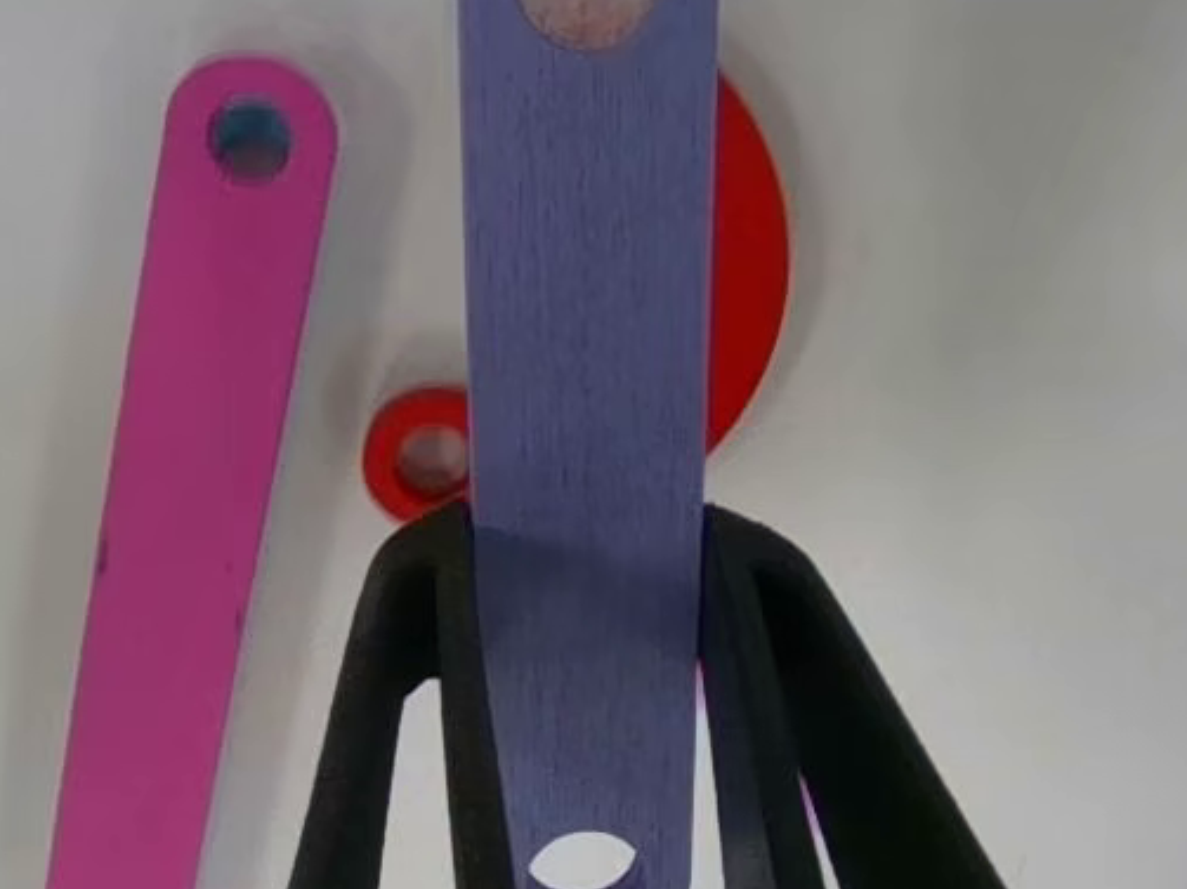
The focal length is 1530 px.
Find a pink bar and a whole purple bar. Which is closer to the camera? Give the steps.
Pink bar: at (189, 529), depth ~ 19.0 cm
Whole purple bar: at (586, 378), depth ~ 12.1 cm
Depths: 12.1 < 19.0
Closer to the camera: whole purple bar
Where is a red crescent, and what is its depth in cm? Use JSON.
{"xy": [749, 258], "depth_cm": 18.7}
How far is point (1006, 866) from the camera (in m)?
0.220
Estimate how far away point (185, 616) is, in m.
0.194
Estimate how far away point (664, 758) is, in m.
0.131
